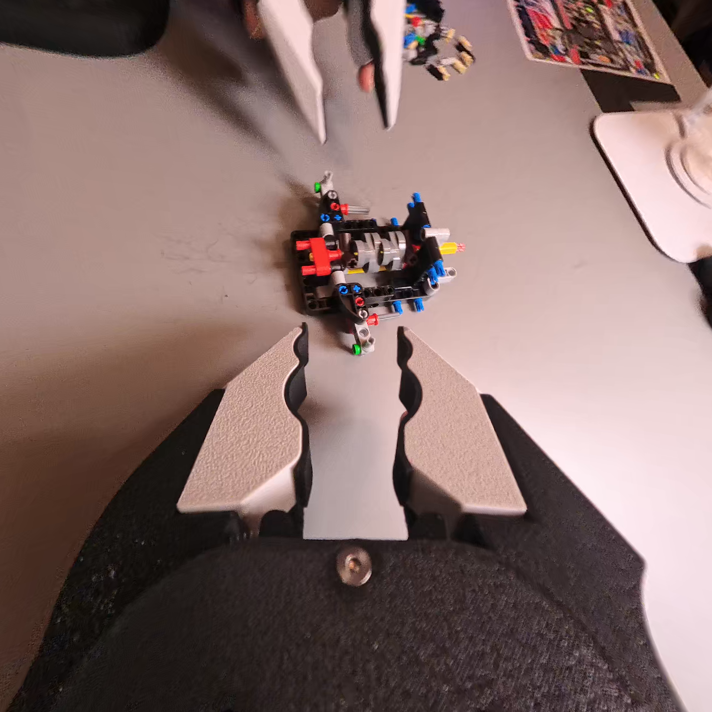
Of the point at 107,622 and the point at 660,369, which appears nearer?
the point at 107,622

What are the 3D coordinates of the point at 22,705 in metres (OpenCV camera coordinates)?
(-0.045, 0.047, 0.040)

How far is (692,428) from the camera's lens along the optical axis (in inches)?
9.10

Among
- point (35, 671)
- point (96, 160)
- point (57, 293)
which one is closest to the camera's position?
point (35, 671)

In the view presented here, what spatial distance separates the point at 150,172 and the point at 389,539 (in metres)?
0.269

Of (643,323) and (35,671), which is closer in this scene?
(35,671)

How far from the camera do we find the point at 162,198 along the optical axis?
0.622 ft

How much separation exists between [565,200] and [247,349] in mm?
299

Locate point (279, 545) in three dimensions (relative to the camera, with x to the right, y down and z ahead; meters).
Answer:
(-0.013, 0.033, 0.052)

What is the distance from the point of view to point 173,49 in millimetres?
220

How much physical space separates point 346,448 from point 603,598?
0.134 metres

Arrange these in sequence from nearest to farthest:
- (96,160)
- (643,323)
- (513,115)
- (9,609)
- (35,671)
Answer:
1. (35,671)
2. (9,609)
3. (96,160)
4. (643,323)
5. (513,115)

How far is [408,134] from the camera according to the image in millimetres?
247

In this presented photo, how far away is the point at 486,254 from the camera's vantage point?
0.233 m

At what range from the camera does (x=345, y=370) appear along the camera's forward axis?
186 millimetres

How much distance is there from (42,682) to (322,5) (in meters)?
0.322

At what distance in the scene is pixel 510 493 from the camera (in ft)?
0.212

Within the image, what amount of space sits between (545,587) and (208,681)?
5.2cm

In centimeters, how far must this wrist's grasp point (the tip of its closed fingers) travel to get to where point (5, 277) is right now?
19.0

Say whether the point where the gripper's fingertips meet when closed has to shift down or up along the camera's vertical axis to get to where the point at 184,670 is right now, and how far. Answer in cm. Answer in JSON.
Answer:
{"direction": "down", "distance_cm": 5.6}

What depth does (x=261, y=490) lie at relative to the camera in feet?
0.212

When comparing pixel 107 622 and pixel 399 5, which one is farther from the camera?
pixel 399 5

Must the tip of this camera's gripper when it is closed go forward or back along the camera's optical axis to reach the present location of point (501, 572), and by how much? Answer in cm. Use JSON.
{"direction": "back", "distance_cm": 10.4}

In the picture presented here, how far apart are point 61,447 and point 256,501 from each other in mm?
149

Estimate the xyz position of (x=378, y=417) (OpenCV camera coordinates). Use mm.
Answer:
(14, 38, 183)

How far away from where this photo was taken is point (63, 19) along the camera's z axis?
0.189 meters

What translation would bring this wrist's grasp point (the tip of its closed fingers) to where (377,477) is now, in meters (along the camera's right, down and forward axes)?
(0.013, 0.085, 0.021)
